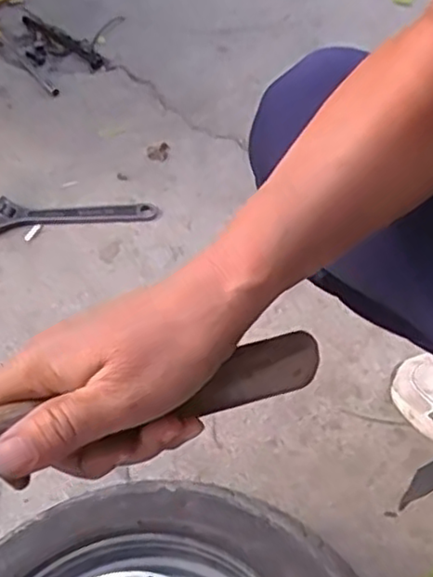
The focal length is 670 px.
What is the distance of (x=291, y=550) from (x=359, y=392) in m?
0.27

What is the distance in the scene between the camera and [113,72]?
1068 mm

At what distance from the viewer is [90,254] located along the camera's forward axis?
83.8 cm

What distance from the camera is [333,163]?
338mm

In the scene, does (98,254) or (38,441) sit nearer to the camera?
(38,441)

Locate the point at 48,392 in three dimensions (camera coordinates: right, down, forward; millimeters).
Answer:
(-71, 44, 274)

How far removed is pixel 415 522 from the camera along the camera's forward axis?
0.65 m

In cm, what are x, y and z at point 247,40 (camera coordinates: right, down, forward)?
(4.8, -39.8, 112.1)

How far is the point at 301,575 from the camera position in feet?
1.60

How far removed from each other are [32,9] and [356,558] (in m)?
1.00

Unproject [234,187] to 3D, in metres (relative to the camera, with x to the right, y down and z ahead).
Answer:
(0.023, -0.133, 0.911)

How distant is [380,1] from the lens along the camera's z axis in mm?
1213

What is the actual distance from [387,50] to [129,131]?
2.128ft

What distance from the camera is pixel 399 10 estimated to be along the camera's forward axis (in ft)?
3.94

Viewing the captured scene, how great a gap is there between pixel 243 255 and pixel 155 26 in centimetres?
94.5

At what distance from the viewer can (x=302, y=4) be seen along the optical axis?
1.17 meters

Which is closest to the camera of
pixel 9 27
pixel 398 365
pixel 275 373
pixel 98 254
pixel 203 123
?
pixel 275 373

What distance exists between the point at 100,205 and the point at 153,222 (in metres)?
0.07

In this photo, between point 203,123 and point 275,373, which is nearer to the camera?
point 275,373

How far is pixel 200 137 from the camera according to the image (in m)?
0.98

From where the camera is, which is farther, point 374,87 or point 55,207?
point 55,207

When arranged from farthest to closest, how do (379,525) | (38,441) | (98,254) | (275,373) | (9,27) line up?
(9,27) → (98,254) → (379,525) → (275,373) → (38,441)

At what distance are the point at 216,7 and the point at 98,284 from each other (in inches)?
25.33
